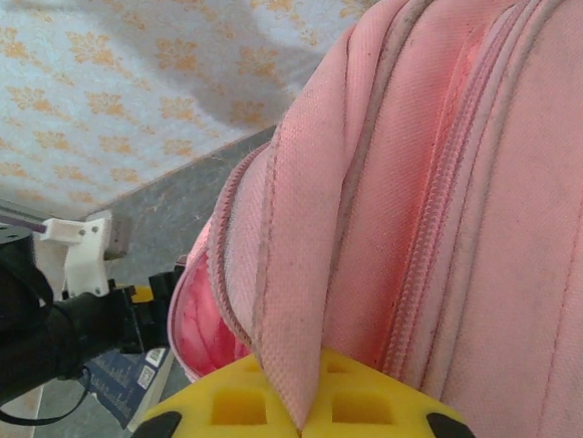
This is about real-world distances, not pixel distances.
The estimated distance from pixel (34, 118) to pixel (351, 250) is 0.620 m.
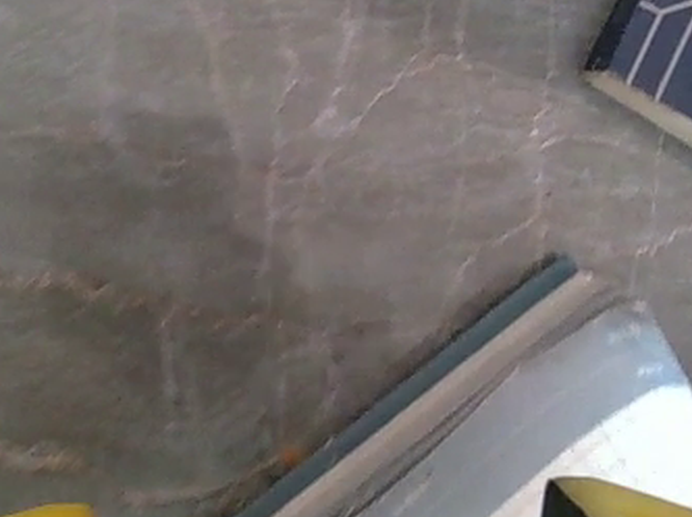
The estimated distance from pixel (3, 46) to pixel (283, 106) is 0.042 m.
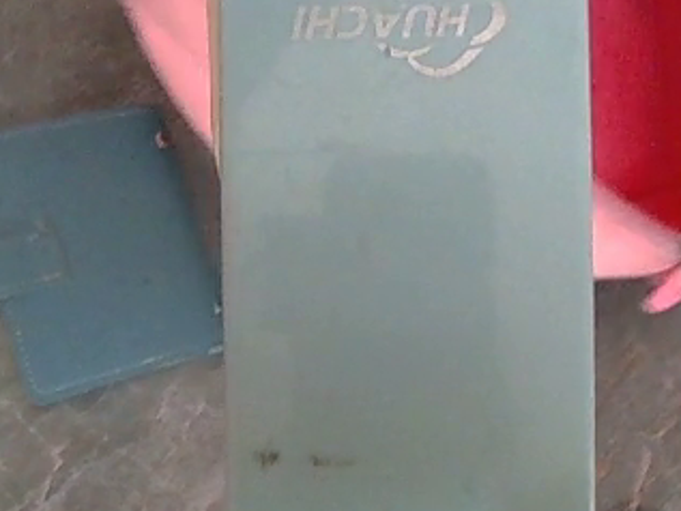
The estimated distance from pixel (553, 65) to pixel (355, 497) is 0.041 m.
